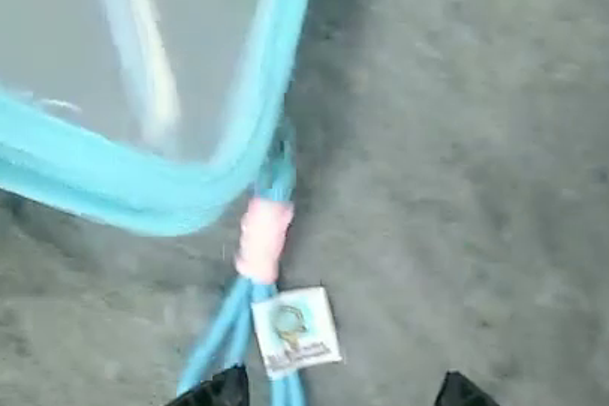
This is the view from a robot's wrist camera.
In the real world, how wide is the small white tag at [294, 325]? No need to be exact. 3 cm
